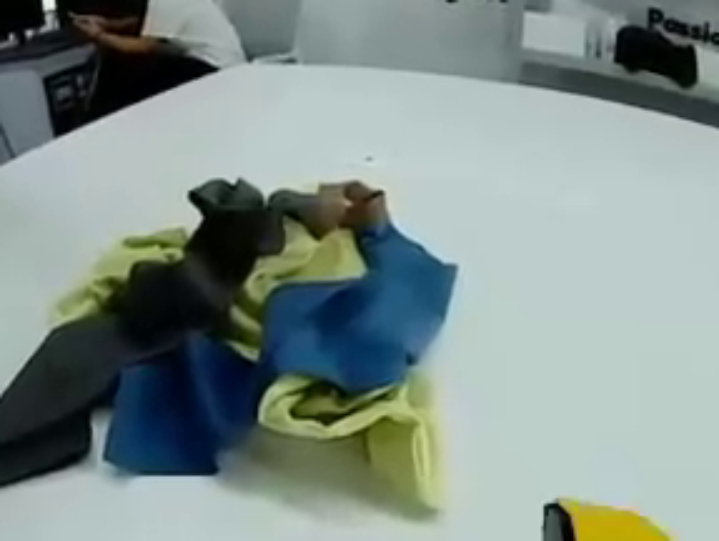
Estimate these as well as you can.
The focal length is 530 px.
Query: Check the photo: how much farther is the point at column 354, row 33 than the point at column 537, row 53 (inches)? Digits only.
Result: 28.2
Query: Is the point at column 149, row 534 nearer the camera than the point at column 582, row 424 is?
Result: Yes.
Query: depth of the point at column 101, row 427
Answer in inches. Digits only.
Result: 9.8
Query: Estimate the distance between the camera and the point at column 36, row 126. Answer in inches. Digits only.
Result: 74.1
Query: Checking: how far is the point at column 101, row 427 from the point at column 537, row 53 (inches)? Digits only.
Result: 82.4
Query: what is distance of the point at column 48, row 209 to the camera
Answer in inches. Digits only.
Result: 18.8
